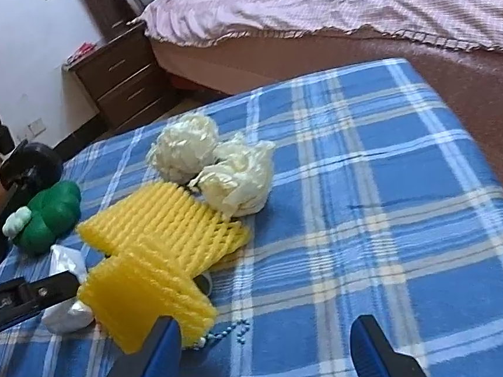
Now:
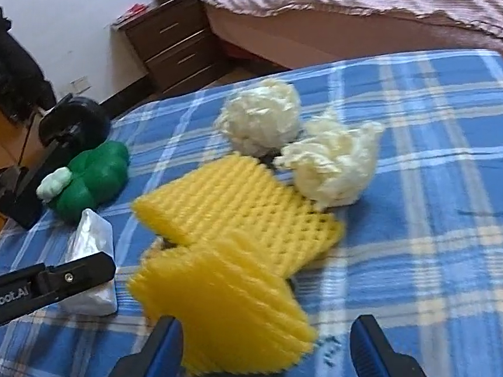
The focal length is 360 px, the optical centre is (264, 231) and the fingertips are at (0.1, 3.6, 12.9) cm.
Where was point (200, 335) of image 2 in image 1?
[134, 326]
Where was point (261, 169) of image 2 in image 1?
[179, 191]
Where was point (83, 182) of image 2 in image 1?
[41, 219]
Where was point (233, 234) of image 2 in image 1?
[143, 239]
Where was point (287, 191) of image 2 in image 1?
[201, 207]
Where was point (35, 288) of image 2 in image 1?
[17, 297]
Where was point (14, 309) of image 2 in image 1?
[0, 317]
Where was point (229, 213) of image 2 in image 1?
[150, 228]
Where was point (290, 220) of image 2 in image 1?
[201, 229]
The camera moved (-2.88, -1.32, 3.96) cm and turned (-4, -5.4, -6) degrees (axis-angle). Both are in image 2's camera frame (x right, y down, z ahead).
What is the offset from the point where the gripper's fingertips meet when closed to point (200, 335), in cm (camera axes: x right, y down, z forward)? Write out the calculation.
In image 1: (134, 326)
Lens distortion: noticeable, but triangulation still works here
Without the rotation = (134, 326) rotated by (4, 5.4, 6) degrees = (165, 286)
Shift in y = 286 - 335 = -49 px
Pixels from centre = 286 - 231 = 55 px
Depth = (focal length * move down - pixels from centre * move ahead) / shift = (360 * (-1.32) - 55 * 3.96) / (-49) = (-475.2 - 217.8) / (-49) = -693 / (-49) = 14.1 cm
Right of the camera: about -2.6 cm
Down from the camera: about 4.2 cm
From the fingertips = (right, down, depth) - fingertips = (-2.6, 4.2, 14.1) - (0.1, 3.6, 12.9) = (-2.7, 0.6, 1.2) cm
Between the fingers? maybe
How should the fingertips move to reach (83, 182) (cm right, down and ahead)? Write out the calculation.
In image 1: (41, 219)
Lens distortion: too large to triangulate
Depth by eye: about 28.4 cm
Right of the camera: about -15.9 cm
Down from the camera: about -4.2 cm
From the fingertips = (right, down, depth) - fingertips = (-15.9, -4.2, 28.4) - (0.1, 3.6, 12.9) = (-16.0, -7.8, 15.5) cm
Between the fingers? no
